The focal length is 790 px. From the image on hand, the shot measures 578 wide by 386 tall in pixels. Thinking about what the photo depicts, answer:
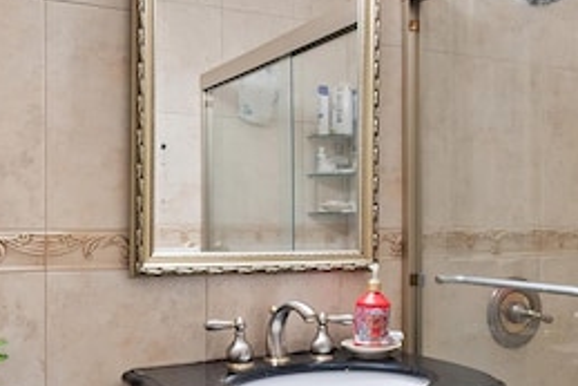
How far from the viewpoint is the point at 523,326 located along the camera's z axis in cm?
196

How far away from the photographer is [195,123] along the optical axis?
1.71 metres

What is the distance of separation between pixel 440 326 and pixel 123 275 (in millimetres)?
831

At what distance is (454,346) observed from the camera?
6.51ft

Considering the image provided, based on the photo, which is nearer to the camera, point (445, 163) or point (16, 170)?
point (16, 170)

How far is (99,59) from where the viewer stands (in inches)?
64.4

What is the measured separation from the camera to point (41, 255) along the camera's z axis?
5.14 feet

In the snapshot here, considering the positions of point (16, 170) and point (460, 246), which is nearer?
point (16, 170)

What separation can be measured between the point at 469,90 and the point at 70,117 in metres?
0.98

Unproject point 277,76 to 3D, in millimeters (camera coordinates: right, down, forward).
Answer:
(-26, -269, 1837)

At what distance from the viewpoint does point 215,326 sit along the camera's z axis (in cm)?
170

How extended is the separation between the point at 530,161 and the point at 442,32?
39 centimetres

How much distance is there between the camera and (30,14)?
1568 mm

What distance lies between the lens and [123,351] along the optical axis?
164 cm

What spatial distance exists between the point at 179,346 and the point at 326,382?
0.33 m

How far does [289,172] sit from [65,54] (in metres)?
0.57

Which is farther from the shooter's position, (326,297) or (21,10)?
(326,297)

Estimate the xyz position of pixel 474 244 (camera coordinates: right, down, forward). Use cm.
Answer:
(46, 13, 196)

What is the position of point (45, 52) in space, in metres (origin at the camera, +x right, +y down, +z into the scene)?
(-0.49, -0.28, 1.58)

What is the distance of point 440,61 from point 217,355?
3.03 ft

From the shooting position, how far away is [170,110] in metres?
1.68
